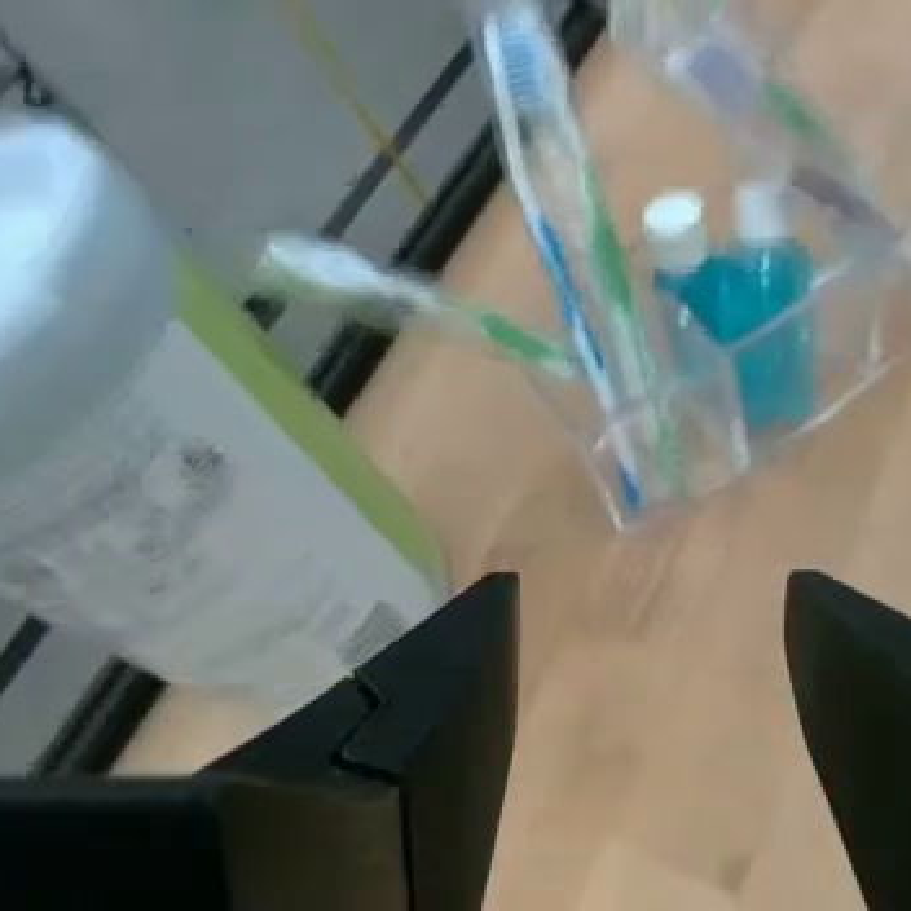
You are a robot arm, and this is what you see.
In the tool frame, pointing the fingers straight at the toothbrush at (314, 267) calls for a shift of 9 centimeters left and 2 centimeters up.
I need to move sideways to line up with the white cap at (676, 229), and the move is 3 centimeters right.
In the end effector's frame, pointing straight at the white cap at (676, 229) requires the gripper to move up.
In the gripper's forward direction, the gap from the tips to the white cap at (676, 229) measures 21 centimeters.
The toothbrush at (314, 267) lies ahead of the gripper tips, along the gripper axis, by 16 centimeters.
